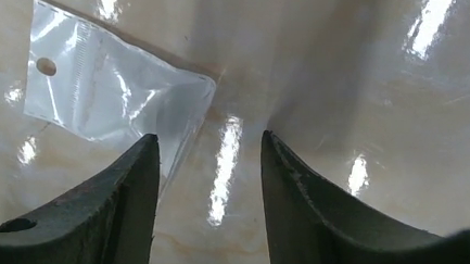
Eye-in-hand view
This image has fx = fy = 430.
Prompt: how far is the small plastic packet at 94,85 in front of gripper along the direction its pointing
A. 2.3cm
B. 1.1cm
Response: A. 2.3cm

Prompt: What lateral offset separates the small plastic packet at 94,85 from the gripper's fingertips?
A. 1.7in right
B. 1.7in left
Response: B. 1.7in left

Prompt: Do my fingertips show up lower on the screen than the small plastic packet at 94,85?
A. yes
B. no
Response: A. yes

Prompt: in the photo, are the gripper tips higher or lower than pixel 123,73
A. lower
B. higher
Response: A. lower

